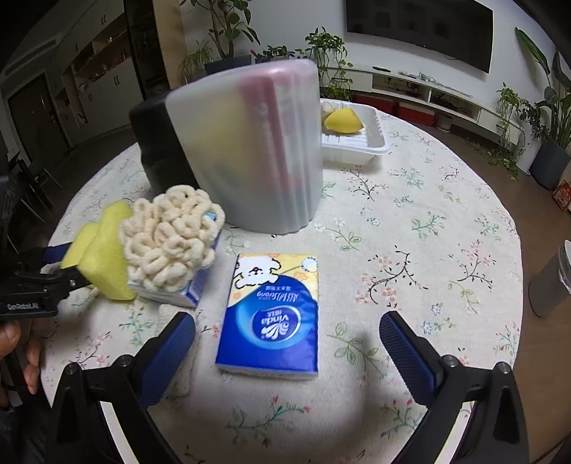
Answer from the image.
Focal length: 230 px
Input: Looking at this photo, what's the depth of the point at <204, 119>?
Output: 12.7 cm.
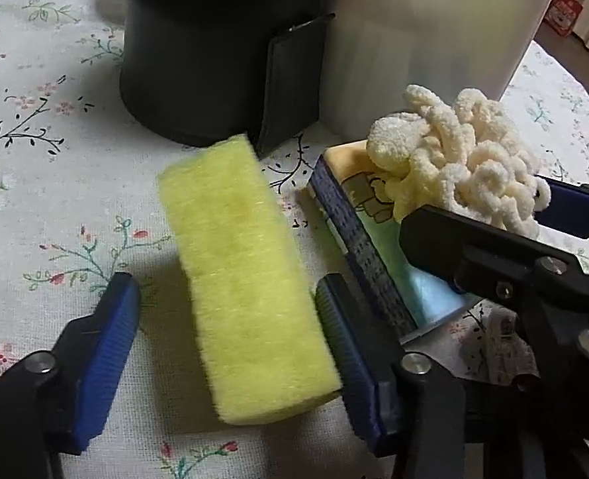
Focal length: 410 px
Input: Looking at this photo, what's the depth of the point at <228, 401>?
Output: 8.7 cm.
